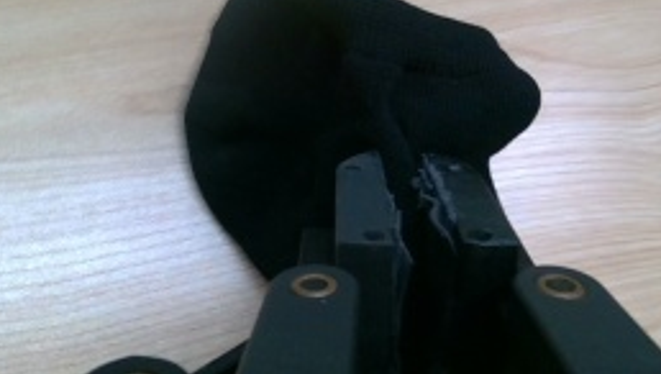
**Estimate the distance from the camera to point (644, 119). Use m. Format: JSON**
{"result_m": 0.187}

**is point (646, 144) further away than 0.08 m from cam
Format: JSON**
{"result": true}

**Compute the depth of point (170, 293) in camera coordinates. Use m. Format: JSON**
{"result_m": 0.140}

**In this image, which is closer: point (34, 336) or point (34, 32)? Format: JSON**
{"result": "point (34, 336)"}

**Distance, point (80, 229) to point (34, 32)? Use m. Format: JSON**
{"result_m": 0.056}

**I want to know how far point (80, 229) is from the camera. Use m. Format: JSON**
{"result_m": 0.140}

**Say the depth of point (219, 106). Use m. Format: JSON**
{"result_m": 0.143}

